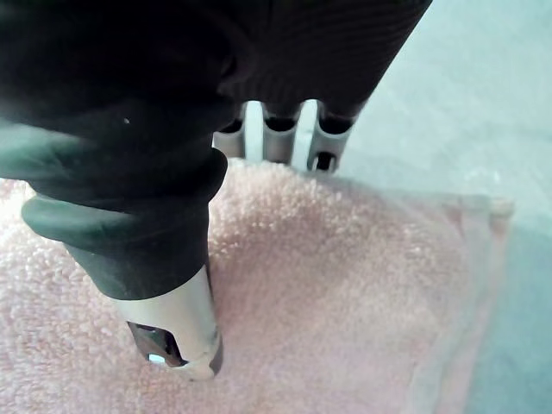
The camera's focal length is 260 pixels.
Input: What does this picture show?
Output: A black and silver robotic gripper is held over a pale pink towel lying on a light bluish surface.
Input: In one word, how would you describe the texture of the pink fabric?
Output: Fluffy
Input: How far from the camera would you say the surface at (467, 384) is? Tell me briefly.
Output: I'd say 14.7 centimeters.
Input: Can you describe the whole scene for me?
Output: A pale pink towel lies on a light, bluish-white surface, with one of its hemmed edges toward the right. Dark gripper parts with silvery tips come in from the top and left, covering part of the towel.
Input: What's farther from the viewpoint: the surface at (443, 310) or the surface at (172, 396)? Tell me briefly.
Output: It's the surface at (443, 310).
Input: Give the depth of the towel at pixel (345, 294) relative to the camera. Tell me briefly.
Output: Close to 13.0 centimeters.
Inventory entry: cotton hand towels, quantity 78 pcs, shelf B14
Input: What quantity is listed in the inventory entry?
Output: The entry lists a quantity of 78 pcs.
